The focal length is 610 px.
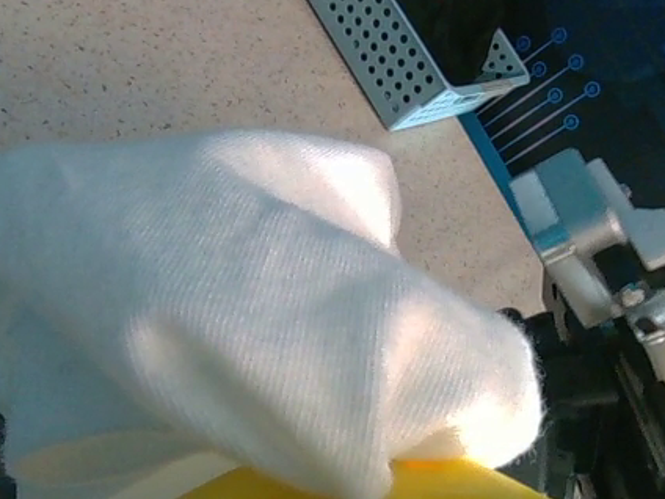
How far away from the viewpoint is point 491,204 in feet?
2.200

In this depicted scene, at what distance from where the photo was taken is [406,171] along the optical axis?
0.593m

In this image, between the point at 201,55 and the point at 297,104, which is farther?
the point at 297,104

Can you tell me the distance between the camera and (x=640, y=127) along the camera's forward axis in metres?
0.647

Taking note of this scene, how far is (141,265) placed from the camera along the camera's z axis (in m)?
0.087

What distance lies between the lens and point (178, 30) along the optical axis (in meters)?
0.477

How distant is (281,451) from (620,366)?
0.157m

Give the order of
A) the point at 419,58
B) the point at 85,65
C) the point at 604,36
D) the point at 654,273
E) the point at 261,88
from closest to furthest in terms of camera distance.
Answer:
the point at 654,273 → the point at 85,65 → the point at 261,88 → the point at 419,58 → the point at 604,36

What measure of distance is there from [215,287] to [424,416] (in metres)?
0.032

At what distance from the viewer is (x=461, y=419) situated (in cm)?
7.7

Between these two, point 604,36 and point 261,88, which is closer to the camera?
point 261,88

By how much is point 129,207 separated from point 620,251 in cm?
12.5

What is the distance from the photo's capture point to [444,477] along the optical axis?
0.075 m

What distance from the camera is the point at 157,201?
0.312ft

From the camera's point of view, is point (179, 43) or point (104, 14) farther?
point (179, 43)

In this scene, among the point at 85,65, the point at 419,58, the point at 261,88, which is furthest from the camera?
the point at 419,58

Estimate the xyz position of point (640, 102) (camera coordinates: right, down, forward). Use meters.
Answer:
(0.333, -0.158, 0.642)

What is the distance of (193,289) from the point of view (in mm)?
84

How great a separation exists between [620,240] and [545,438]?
7.5cm

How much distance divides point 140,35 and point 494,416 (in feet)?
1.451

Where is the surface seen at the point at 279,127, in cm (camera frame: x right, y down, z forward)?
(-4.3, -10.0, 50.4)

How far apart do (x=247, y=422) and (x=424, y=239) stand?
1.619 feet

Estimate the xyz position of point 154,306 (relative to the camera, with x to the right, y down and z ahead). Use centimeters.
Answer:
(-2.4, 0.8, 8.3)
